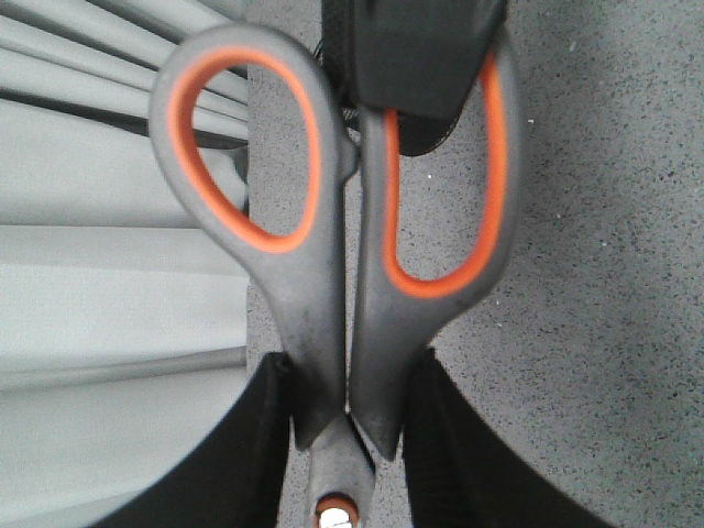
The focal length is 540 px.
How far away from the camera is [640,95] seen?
0.358m

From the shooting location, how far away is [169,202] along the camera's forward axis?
1.823ft

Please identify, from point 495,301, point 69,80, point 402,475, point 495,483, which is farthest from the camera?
point 69,80

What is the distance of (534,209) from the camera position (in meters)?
0.391

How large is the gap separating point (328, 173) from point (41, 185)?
437mm

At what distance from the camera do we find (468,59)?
0.315 feet

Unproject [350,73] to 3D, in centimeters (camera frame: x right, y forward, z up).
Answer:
(0.0, 10.2, 3.2)

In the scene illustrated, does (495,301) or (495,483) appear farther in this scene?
(495,301)

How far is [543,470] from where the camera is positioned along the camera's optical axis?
358 millimetres

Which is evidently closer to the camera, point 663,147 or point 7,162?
point 663,147

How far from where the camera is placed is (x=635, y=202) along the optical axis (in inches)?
13.77

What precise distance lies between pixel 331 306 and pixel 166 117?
1.96 inches

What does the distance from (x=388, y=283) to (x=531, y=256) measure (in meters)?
0.305

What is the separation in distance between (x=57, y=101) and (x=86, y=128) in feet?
0.101

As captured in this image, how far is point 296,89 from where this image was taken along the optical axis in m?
0.105

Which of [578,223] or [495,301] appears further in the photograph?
[495,301]

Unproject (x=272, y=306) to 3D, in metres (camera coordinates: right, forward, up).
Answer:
(-0.017, 0.113, -0.013)

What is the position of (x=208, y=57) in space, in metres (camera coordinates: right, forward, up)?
(-0.028, 0.104, 0.035)

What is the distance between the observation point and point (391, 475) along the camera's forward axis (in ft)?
1.410

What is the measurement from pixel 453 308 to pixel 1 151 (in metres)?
0.455

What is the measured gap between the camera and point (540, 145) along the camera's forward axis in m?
0.395

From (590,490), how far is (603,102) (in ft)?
0.825

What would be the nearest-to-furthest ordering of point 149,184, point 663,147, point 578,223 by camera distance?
point 663,147 → point 578,223 → point 149,184
